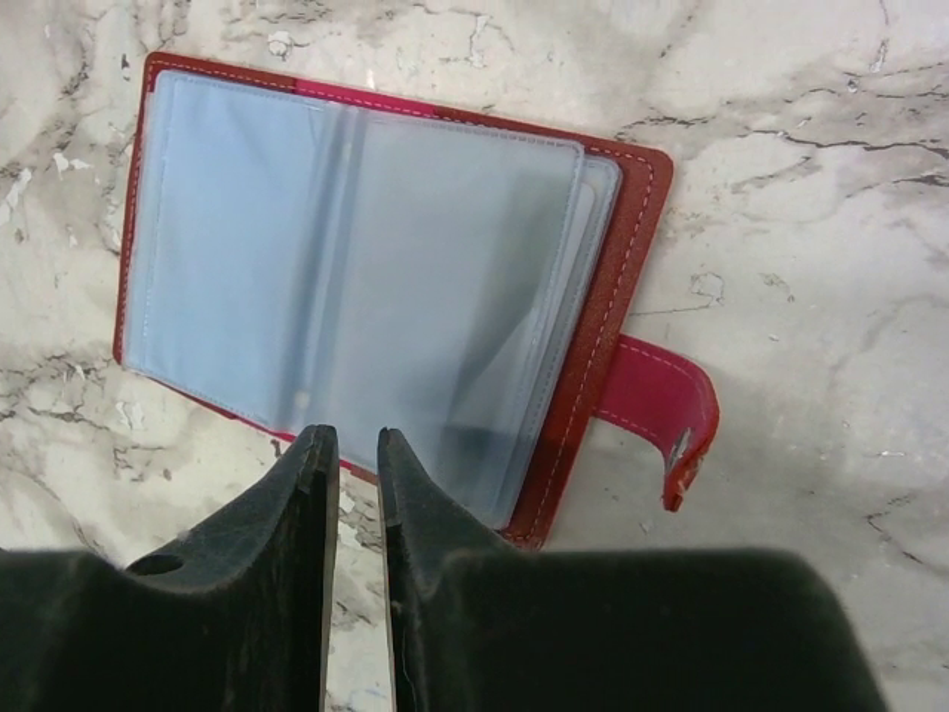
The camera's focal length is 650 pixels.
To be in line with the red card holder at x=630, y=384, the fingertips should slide 0.064 metres to the right.
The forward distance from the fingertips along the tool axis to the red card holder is 0.010 metres.
